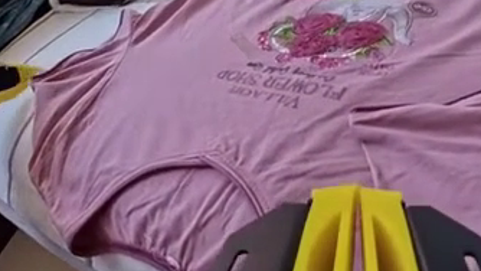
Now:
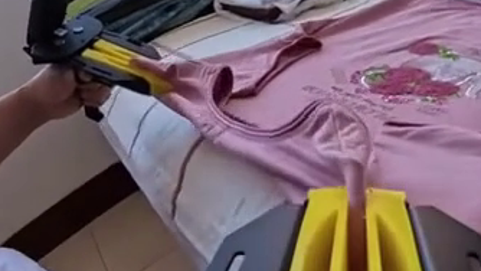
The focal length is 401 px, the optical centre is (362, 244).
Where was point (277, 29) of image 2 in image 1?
[132, 9]
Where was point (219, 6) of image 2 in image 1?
[56, 1]
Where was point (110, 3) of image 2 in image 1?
out of view
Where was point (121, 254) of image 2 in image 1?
out of view
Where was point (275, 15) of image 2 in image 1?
out of view
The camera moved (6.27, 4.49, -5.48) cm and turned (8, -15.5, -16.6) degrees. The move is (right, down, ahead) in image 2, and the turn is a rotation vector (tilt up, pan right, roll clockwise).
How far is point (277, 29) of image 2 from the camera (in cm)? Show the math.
Match in image 1: (132, 9)
Lens distortion: too large to triangulate
Depth ≈ 74.4 cm
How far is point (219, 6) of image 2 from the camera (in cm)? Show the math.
Match in image 1: (56, 1)
Lens distortion: too large to triangulate
Depth ≈ 91.6 cm
